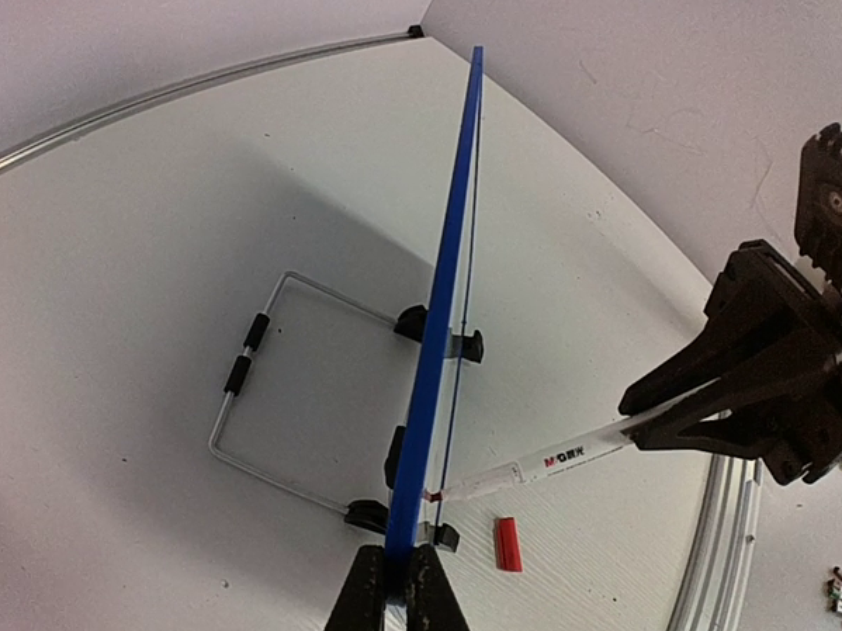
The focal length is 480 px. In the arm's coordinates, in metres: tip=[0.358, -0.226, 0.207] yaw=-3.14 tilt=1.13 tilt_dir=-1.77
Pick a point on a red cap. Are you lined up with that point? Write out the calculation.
Red cap: at (505, 526)
Where the gripper would land if lowered straight down: (270, 594)
Offset right in the image ≈ 0.164 m
Offset up in the image ≈ 0.057 m
Image right, in the arm's axes = (cos(yaw), sin(yaw)) = (cos(-3.14), sin(-3.14)) = (-1.000, -0.002)
Image up, in the arm's axes = (-sin(yaw), cos(yaw)) = (0.002, -1.000)
Move = offset right * image right + offset up * image up = 0.164 * (-1.000, -0.002) + 0.057 * (0.002, -1.000) = (-0.164, -0.057) m
New position = tip + move = (0.358, -0.226) + (-0.164, -0.057) = (0.194, -0.283) m
Length of the move = sqrt((-0.164)^2 + (-0.057)^2) = 0.174 m
Lined up (within 0.02 m)? 0.174 >= 0.02, so no
